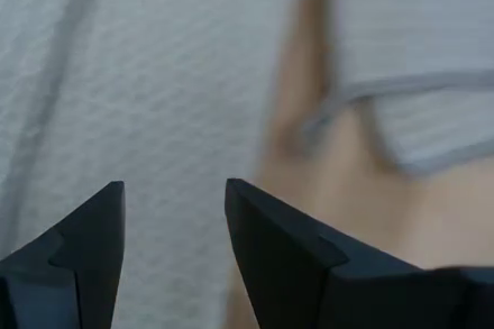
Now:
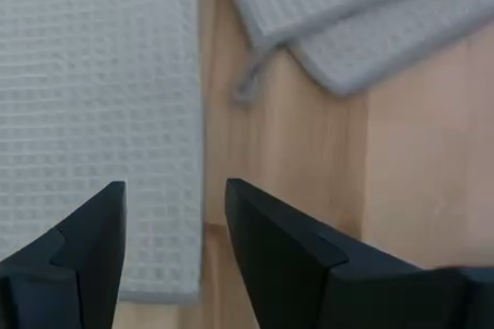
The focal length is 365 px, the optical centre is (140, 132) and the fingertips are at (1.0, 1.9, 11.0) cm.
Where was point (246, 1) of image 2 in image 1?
[340, 36]
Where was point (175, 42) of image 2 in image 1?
[257, 58]
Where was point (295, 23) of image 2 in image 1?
[385, 79]
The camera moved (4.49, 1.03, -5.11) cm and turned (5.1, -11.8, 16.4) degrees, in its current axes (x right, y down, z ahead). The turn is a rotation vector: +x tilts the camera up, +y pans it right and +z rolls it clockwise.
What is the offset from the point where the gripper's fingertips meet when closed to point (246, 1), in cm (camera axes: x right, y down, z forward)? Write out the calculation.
In image 1: (340, 36)
Lens distortion: small
Without the rotation = (340, 36) rotated by (-5.1, 11.8, -16.4) degrees = (406, -10)
Shift in x = 406 - 246 = 160 px
Pixels from centre = 406 - 140 = 266 px
Depth = (focal length * move right - pixels from centre * move ahead) / shift = (365 * 4.49 - 266 * (-5.11)) / 160 = (1638.85 - (-1359.26)) / 160 = 2998.11 / 160 = 18.7 cm
Right of the camera = (x - centre x) * depth / focal length = (246 - 140) * 18.7 / 365 = 5.4 cm
Down from the camera = (y - centre y) * depth / focal length = (1 - 132) * 18.7 / 365 = -6.7 cm
From the fingertips = (right, down, depth) - fingertips = (5.4, -6.7, 18.7) - (1.0, 1.9, 11.0) = (4.4, -8.6, 7.7) cm
Is that point where the fingertips would close? no
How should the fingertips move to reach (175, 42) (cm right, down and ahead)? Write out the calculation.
In image 1: (257, 58)
Lens distortion: small
Without the rotation = (257, 58) rotated by (-5.1, 11.8, -16.4) degrees = (319, 43)
Shift in x = 319 - 175 = 144 px
Pixels from centre = 319 - 140 = 179 px
Depth = (focal length * move right - pixels from centre * move ahead) / shift = (365 * 4.49 - 179 * (-5.11)) / 144 = (1638.85 - (-914.69)) / 144 = 2553.54 / 144 = 17.7 cm
Right of the camera = (x - centre x) * depth / focal length = (175 - 140) * 17.7 / 365 = 1.7 cm
Down from the camera = (y - centre y) * depth / focal length = (42 - 132) * 17.7 / 365 = -4.4 cm
From the fingertips = (right, down, depth) - fingertips = (1.7, -4.4, 17.7) - (1.0, 1.9, 11.0) = (0.7, -6.3, 6.7) cm
Is that point where the fingertips would close? no
